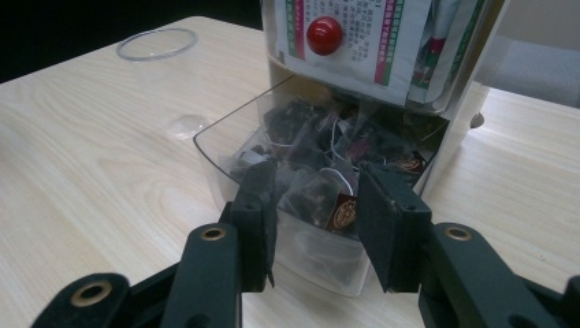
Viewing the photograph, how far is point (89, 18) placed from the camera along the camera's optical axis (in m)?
0.70

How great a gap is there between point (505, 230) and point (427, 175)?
10.9 cm

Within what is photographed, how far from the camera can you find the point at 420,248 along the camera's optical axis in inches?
2.88

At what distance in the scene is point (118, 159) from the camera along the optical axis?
0.30m

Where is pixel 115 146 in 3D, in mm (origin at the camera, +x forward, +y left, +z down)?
(312, 183, -18)

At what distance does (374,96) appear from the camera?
0.16 m

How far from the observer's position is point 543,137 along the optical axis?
0.30 m

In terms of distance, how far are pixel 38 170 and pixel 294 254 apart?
0.28m

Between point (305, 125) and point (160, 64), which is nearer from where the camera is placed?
point (305, 125)

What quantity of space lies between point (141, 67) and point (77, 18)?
625 millimetres

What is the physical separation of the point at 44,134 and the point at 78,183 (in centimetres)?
11.2

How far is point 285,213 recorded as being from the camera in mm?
152

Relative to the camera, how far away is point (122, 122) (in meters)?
0.34

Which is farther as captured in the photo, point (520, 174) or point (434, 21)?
point (520, 174)

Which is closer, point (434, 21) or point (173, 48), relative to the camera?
point (434, 21)

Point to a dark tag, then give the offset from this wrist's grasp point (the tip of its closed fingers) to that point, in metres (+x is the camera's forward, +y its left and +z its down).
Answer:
(342, 211), offset (0.031, -0.017, 0.016)

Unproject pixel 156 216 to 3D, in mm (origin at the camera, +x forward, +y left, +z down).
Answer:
(243, 109, 43)

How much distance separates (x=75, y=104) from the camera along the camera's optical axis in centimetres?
37.7

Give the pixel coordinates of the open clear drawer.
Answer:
[287,205]
